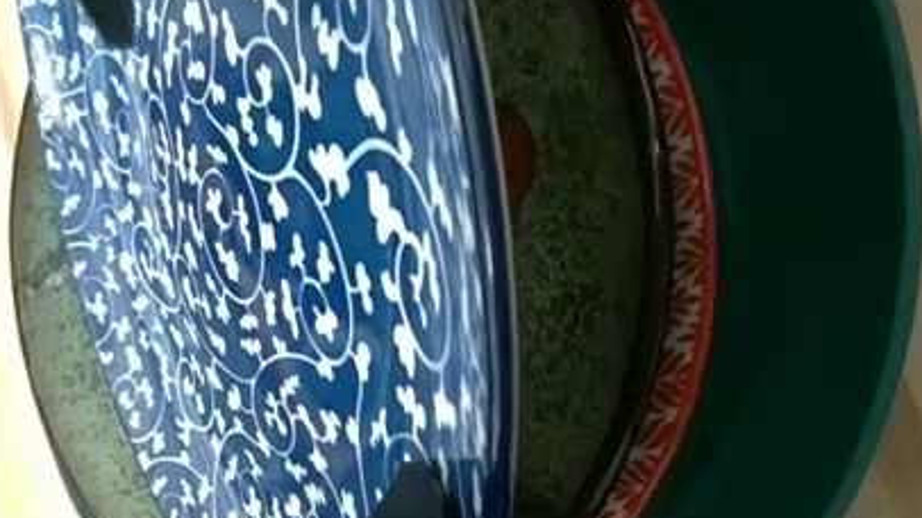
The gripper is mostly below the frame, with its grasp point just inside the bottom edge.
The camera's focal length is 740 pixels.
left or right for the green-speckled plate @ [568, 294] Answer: right
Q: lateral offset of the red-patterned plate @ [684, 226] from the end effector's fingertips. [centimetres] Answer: 4.5 centimetres right
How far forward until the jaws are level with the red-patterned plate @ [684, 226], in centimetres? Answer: 4.4 centimetres
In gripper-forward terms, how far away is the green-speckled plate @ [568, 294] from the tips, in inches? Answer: 2.1 inches
